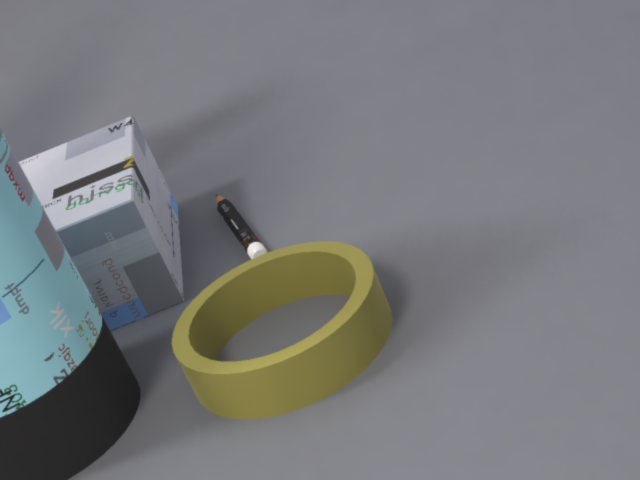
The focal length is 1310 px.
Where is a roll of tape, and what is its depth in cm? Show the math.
Location: (299, 363)
Edge pixels: (188, 378), (379, 282)
Size in the image = sqrt((379 - 188)^2 + (378 - 282)^2) = 214 px
Real size ≈ 8.8 cm
Depth = focal length * real size / size in the image = 1310 * 8.8 / 214 = 53.9 cm
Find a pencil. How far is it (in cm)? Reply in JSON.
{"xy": [240, 228], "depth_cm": 66.3}
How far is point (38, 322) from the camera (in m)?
0.521
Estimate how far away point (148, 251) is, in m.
0.622
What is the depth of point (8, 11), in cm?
125.7
